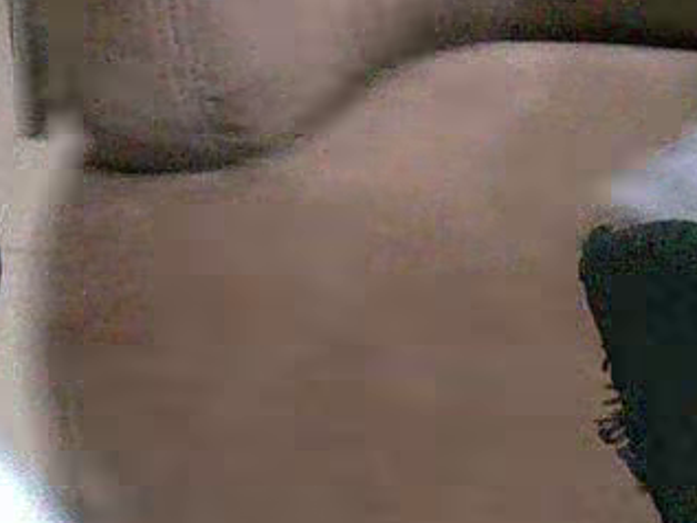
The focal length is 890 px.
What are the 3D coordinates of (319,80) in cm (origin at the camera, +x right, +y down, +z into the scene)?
(-1.6, -10.2, 49.6)

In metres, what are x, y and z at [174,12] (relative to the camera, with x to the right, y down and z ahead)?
(-0.080, -0.115, 0.396)

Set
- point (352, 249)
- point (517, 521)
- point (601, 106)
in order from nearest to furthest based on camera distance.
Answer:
point (517, 521) → point (352, 249) → point (601, 106)

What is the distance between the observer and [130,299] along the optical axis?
0.408 meters

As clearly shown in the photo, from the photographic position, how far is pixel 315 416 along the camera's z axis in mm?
359

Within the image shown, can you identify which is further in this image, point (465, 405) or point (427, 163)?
point (427, 163)

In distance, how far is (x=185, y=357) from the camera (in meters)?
0.384

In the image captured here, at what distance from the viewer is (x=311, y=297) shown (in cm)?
40.1

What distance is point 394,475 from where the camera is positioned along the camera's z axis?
34.1 cm

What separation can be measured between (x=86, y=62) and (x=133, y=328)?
0.128 metres

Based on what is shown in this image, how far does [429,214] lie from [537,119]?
0.408ft

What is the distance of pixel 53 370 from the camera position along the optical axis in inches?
15.69

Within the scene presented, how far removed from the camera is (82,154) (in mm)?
476

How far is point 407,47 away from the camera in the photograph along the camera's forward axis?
22.48 inches

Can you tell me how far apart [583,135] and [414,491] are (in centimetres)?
26.2

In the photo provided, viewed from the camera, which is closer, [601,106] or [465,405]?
[465,405]

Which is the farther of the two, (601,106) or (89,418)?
(601,106)

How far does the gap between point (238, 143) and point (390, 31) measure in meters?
0.144

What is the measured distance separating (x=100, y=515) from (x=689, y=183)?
10.52 inches

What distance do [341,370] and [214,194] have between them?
5.11 inches

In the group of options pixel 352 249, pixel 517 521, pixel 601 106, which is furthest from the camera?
pixel 601 106

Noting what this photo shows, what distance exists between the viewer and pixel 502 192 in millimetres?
463

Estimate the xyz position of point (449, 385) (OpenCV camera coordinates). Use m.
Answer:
(0.039, 0.048, 0.366)
